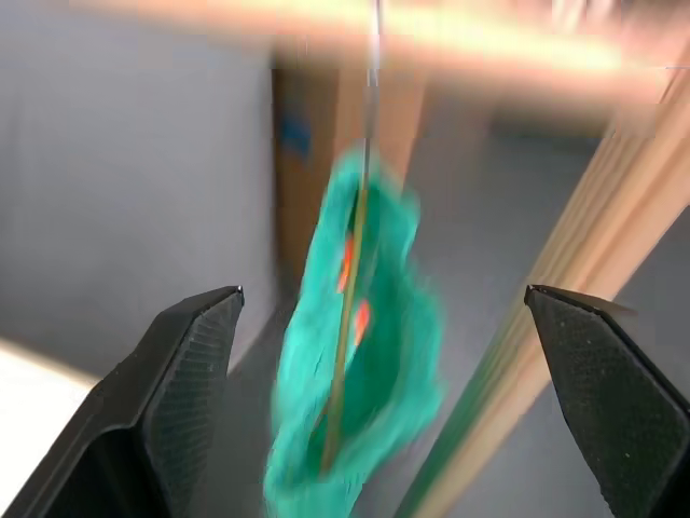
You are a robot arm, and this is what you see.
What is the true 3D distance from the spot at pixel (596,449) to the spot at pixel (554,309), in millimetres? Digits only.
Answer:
29
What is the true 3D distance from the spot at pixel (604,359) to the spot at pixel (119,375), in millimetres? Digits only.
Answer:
84
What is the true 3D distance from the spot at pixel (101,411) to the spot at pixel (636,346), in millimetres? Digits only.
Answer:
86
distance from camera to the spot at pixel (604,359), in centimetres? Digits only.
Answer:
7.7
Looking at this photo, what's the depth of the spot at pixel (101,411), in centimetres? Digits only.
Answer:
6.2
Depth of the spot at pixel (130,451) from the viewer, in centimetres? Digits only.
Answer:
6.1
